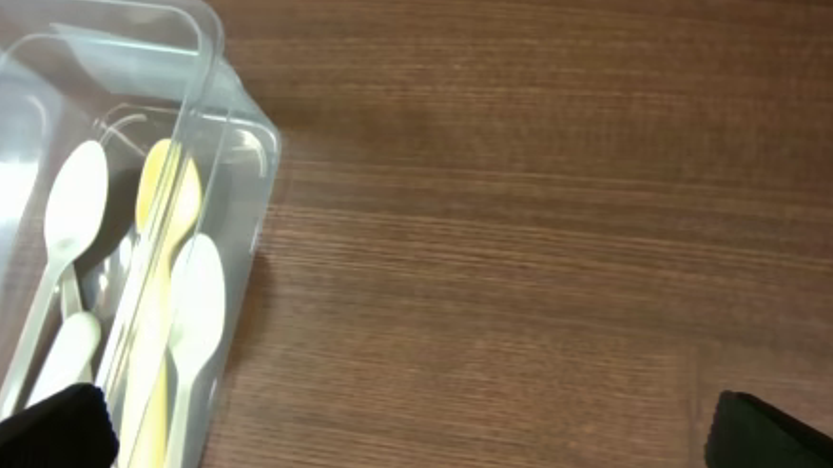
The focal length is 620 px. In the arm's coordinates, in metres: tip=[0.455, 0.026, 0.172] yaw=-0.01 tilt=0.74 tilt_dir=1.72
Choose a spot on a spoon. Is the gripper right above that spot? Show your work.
Spoon: pixel (78, 191)
Going straight down, the gripper lands at: (466, 394)
Error right in the picture ~ -0.188 m
Error up in the picture ~ 0.092 m
Picture right, in the arm's axes = (cos(yaw), sin(yaw)) = (cos(-0.01), sin(-0.01)) = (1.000, -0.010)
Picture up, in the arm's axes = (-sin(yaw), cos(yaw)) = (0.010, 1.000)
Move = error right * picture right + error up * picture up = -0.188 * (1.000, -0.010) + 0.092 * (0.010, 1.000) = (-0.187, 0.094) m
Target = tip + move = (0.455, 0.026) + (-0.187, 0.094) = (0.268, 0.120) m
Distance to move = sqrt((-0.187)**2 + 0.094**2) = 0.209 m
Lined up (within 0.02 m)? 0.209 >= 0.02, so no
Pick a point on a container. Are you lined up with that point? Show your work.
Container: pixel (23, 67)
Going straight down, the gripper lands at: (466, 394)
Error right in the picture ~ -0.205 m
Error up in the picture ~ 0.145 m
Picture right, in the arm's axes = (cos(yaw), sin(yaw)) = (cos(-0.01), sin(-0.01)) = (1.000, -0.010)
Picture up, in the arm's axes = (-sin(yaw), cos(yaw)) = (0.010, 1.000)
Move = error right * picture right + error up * picture up = -0.205 * (1.000, -0.010) + 0.145 * (0.010, 1.000) = (-0.204, 0.147) m
Target = tip + move = (0.455, 0.026) + (-0.204, 0.147) = (0.251, 0.173) m
Distance to move = sqrt((-0.204)**2 + 0.147**2) = 0.251 m
Lined up (within 0.02 m)? 0.251 >= 0.02, so no
